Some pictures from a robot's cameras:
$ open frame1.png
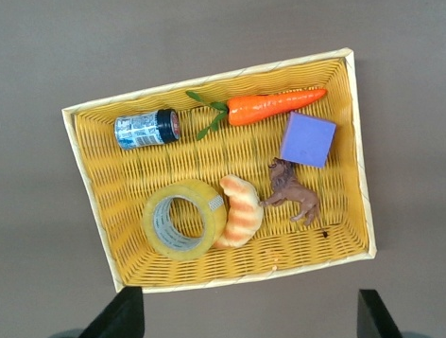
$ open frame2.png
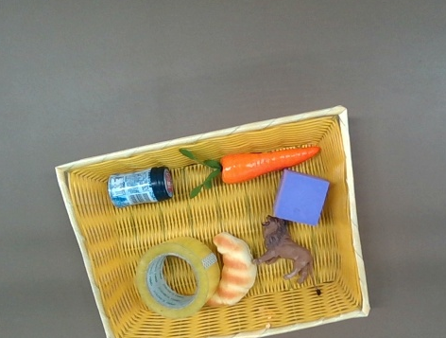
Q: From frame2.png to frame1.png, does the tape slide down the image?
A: No
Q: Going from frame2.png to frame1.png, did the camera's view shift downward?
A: Yes
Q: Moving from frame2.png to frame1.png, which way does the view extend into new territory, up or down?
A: Down
